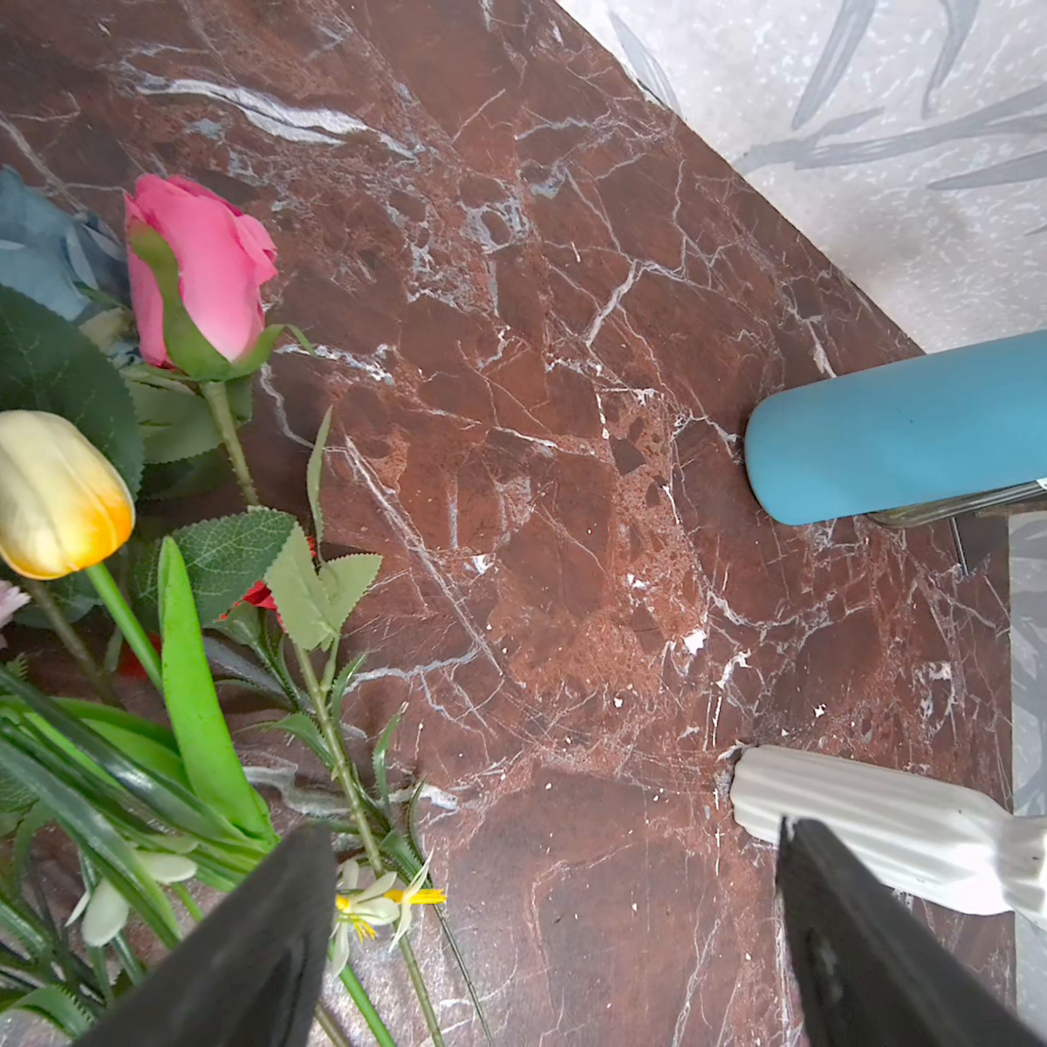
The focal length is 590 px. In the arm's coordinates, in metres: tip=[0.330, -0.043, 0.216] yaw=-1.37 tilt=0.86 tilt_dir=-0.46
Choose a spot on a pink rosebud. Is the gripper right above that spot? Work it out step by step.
Pink rosebud: pixel (222, 245)
Where the gripper would land: (307, 723)
Gap right in the picture: about -0.049 m
Gap up in the picture: about 0.148 m
Picture right, in the arm's axes = (cos(yaw), sin(yaw)) = (cos(-1.37), sin(-1.37)) = (0.199, -0.980)
Picture up, in the arm's axes = (-sin(yaw), cos(yaw)) = (0.980, 0.199)
Move = gap right * picture right + gap up * picture up = -0.049 * (0.199, -0.980) + 0.148 * (0.980, 0.199) = (0.135, 0.077) m
Target = tip + move = (0.330, -0.043) + (0.135, 0.077) = (0.465, 0.034) m
Length of the move = sqrt(0.135^2 + 0.077^2) = 0.155 m
Lined up (within 0.02 m)? 0.155 >= 0.02, so no
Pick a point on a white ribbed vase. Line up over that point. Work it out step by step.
White ribbed vase: pixel (937, 841)
Where the gripper would land: (307, 723)
Gap right in the picture: about 0.291 m
Gap up in the picture: about -0.069 m
Picture right, in the arm's axes = (cos(yaw), sin(yaw)) = (cos(-1.37), sin(-1.37)) = (0.199, -0.980)
Picture up, in the arm's axes = (-sin(yaw), cos(yaw)) = (0.980, 0.199)
Move = gap right * picture right + gap up * picture up = 0.291 * (0.199, -0.980) + (-0.069) * (0.980, 0.199) = (-0.010, -0.299) m
Target = tip + move = (0.330, -0.043) + (-0.010, -0.299) = (0.320, -0.342) m
Length of the move = sqrt((-0.010)^2 + (-0.299)^2) = 0.299 m
Lined up to begin with (within 0.02 m)? 0.299 >= 0.02, so no
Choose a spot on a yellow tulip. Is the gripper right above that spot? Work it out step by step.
Yellow tulip: pixel (52, 499)
Where the gripper would land: (307, 723)
Gap right in the picture: about -0.081 m
Gap up in the picture: about 0.067 m
Picture right, in the arm's axes = (cos(yaw), sin(yaw)) = (cos(-1.37), sin(-1.37)) = (0.199, -0.980)
Picture up, in the arm's axes = (-sin(yaw), cos(yaw)) = (0.980, 0.199)
Move = gap right * picture right + gap up * picture up = -0.081 * (0.199, -0.980) + 0.067 * (0.980, 0.199) = (0.050, 0.093) m
Target = tip + move = (0.330, -0.043) + (0.050, 0.093) = (0.380, 0.050) m
Length of the move = sqrt(0.050^2 + 0.093^2) = 0.106 m
Lined up (within 0.02 m)? 0.106 >= 0.02, so no
